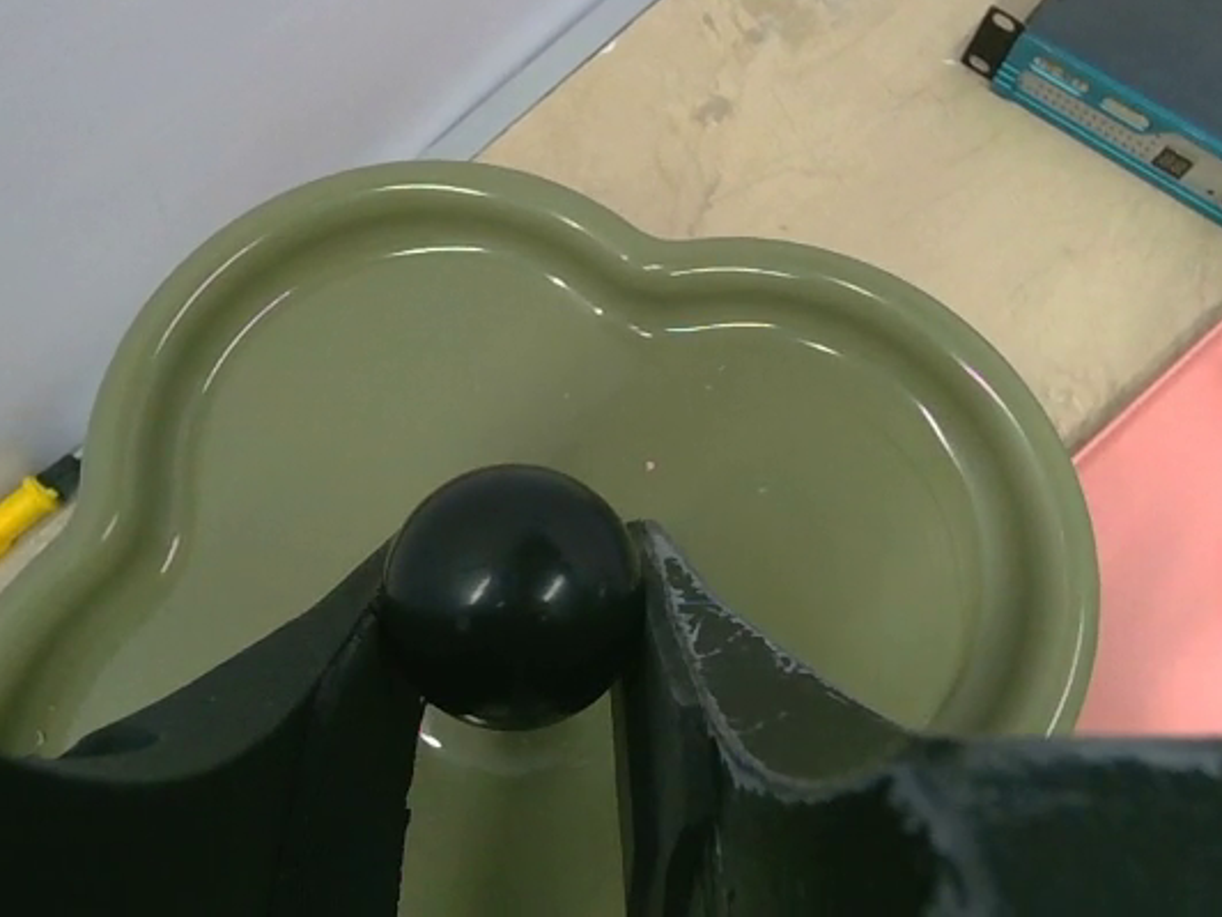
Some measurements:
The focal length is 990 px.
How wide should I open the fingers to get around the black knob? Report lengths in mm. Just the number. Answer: 30
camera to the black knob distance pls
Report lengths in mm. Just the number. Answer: 106
